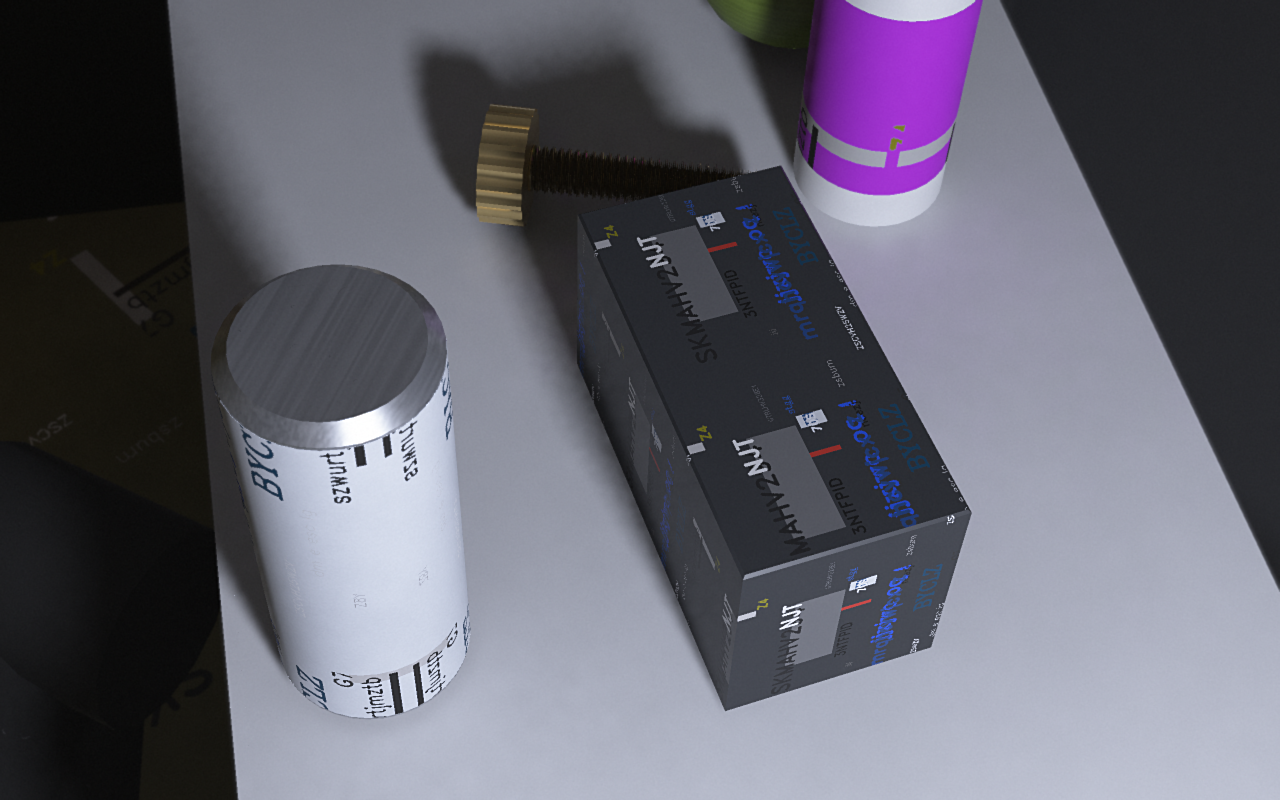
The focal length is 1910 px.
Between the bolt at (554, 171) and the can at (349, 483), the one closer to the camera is the can.
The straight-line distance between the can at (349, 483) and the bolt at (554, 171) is 21 centimetres.
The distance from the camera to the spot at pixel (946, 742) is 52 centimetres.
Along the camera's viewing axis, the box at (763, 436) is 49 centimetres out.
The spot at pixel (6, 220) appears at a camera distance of 119 centimetres.
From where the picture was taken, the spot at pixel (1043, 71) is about 273 centimetres away.
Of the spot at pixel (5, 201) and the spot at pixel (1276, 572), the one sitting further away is the spot at pixel (1276, 572).
